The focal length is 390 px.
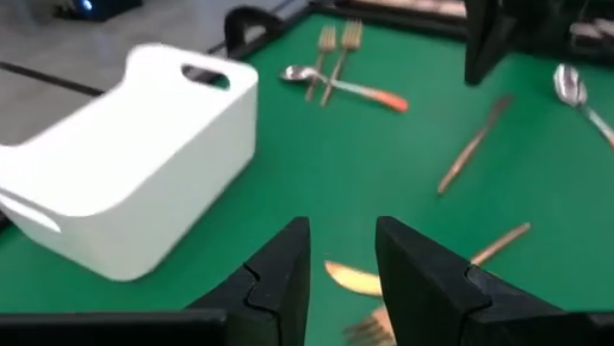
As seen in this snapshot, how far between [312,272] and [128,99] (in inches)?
9.48

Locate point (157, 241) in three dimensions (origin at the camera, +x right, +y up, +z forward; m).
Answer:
(-0.106, -0.048, 0.274)

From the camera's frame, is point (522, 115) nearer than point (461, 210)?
No

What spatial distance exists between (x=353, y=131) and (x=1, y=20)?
377.9 cm

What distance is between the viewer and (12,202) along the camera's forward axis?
25.1 cm

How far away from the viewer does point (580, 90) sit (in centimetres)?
44.9

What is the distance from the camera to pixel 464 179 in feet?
1.156

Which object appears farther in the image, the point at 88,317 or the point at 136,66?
the point at 136,66

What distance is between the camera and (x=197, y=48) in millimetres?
2592

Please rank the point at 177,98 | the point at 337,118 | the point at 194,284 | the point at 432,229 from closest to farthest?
1. the point at 194,284
2. the point at 432,229
3. the point at 177,98
4. the point at 337,118

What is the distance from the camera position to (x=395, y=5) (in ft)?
2.190

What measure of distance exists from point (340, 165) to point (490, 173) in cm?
13.9

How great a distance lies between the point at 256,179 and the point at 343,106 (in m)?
0.150

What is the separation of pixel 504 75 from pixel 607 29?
0.649ft

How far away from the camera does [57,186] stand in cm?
31.8

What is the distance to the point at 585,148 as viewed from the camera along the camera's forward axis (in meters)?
0.382

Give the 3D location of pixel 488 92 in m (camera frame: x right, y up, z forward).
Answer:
(0.220, 0.098, 0.466)

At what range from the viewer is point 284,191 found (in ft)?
1.128

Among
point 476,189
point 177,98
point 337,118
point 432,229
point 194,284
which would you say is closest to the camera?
point 194,284

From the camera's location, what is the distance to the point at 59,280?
27.6 centimetres

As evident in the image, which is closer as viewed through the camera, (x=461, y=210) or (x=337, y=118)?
(x=461, y=210)

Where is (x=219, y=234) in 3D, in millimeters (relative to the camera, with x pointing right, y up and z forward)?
(-69, -49, 308)

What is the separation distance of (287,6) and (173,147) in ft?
10.476
